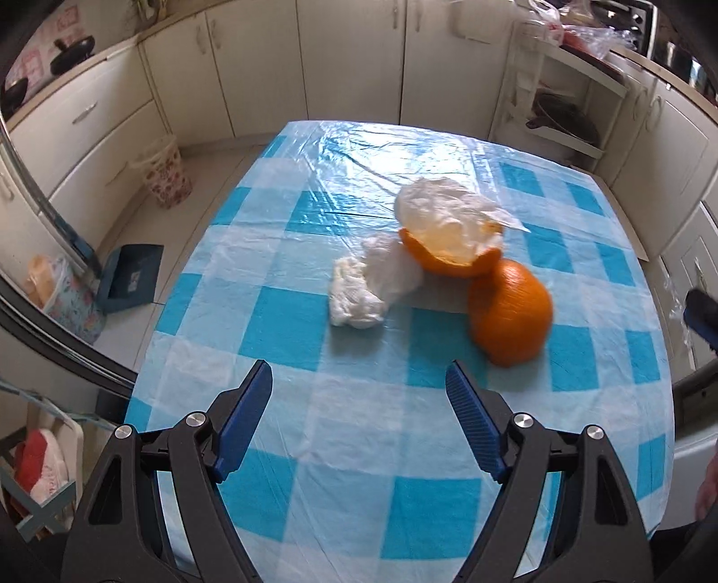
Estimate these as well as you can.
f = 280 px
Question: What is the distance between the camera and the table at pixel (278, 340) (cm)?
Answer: 17.3 centimeters

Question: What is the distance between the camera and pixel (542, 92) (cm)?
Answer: 59.5 centimeters

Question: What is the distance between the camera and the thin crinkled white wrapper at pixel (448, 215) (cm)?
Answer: 18.5 centimeters

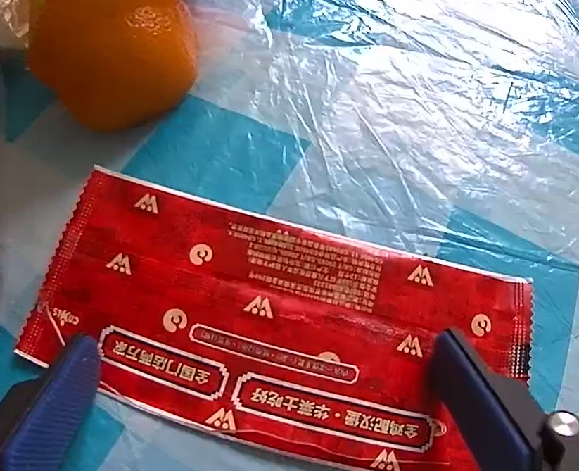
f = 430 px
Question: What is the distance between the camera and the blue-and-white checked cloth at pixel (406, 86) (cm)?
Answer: 17.5 centimeters

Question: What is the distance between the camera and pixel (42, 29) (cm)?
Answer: 12.9 centimeters

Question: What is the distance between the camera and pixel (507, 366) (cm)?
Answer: 11.9 centimeters

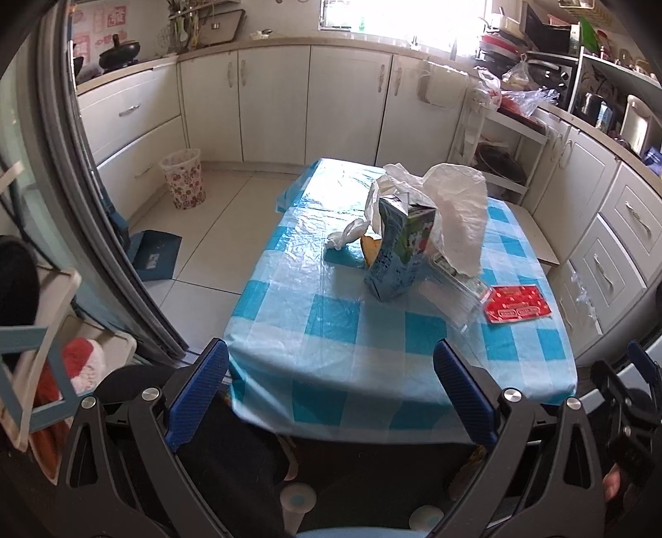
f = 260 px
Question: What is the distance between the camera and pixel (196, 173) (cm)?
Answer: 110.5 centimeters

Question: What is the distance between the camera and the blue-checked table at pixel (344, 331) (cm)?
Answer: 27.2 centimeters

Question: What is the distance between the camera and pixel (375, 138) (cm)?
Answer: 108.8 centimeters

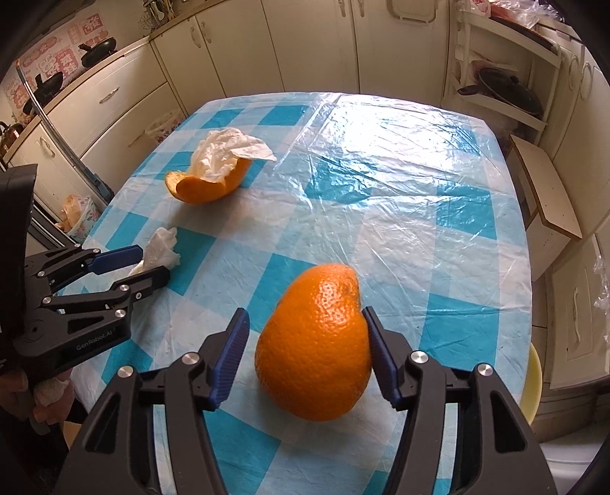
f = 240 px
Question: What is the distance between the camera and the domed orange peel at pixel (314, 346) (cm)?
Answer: 8.4 centimeters

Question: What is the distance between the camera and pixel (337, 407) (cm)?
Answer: 8.2 centimeters

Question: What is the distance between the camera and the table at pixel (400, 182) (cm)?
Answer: 17.9 centimeters

